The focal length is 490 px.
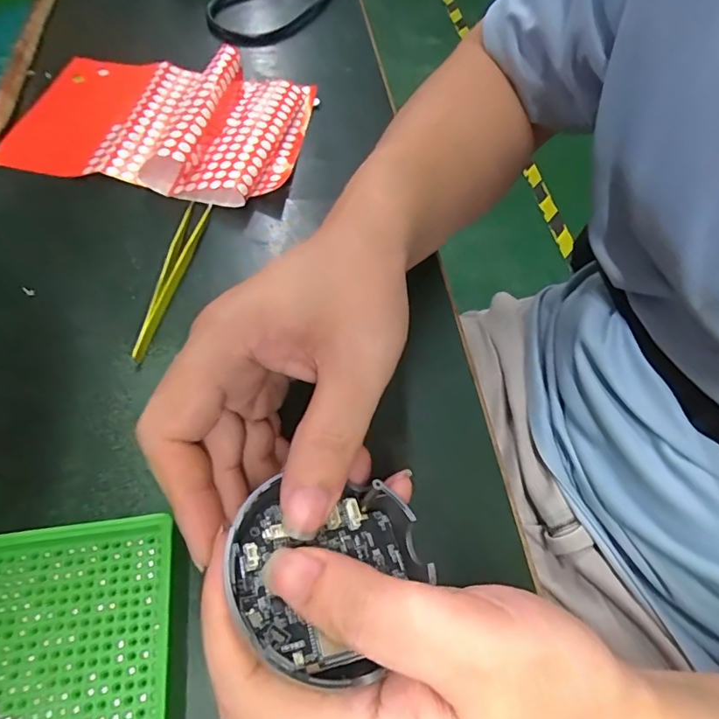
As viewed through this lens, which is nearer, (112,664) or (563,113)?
(112,664)

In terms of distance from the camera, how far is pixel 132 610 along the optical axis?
0.646 feet

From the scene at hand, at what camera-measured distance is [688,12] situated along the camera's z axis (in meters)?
0.225

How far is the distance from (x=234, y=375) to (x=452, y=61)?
295 mm

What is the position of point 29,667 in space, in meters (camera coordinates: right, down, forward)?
(-0.124, 0.116, 0.185)

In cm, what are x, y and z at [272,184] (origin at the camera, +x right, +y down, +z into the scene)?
(-6.1, -12.3, 34.1)

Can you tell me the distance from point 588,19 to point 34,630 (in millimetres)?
393

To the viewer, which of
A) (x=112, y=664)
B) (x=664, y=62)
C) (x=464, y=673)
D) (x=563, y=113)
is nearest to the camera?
(x=464, y=673)

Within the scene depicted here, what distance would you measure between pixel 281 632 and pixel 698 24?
308 millimetres

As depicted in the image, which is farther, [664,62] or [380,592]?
[664,62]

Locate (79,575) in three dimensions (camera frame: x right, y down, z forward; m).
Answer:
(-0.115, 0.088, 0.202)

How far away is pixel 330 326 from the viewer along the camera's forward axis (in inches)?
7.16

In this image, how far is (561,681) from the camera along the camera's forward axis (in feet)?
0.465

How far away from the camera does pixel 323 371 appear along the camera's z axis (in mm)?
182

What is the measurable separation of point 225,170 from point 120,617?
260mm

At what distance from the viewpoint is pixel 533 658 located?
141 millimetres

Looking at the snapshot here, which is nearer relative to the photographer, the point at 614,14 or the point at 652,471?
the point at 614,14

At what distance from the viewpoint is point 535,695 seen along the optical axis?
13.9 cm

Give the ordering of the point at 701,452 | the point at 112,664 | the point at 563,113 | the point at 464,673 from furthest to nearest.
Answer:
the point at 563,113
the point at 701,452
the point at 112,664
the point at 464,673

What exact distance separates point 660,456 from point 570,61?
9.52 inches

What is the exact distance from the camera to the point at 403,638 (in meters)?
0.142

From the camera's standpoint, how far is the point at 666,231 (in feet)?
0.899

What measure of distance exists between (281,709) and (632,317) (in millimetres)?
310
